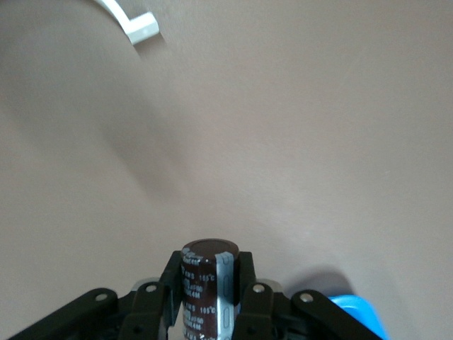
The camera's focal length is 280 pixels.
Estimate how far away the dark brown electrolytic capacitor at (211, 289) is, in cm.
13.7
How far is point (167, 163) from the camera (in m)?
0.252
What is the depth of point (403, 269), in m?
0.309
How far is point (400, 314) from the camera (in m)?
0.324
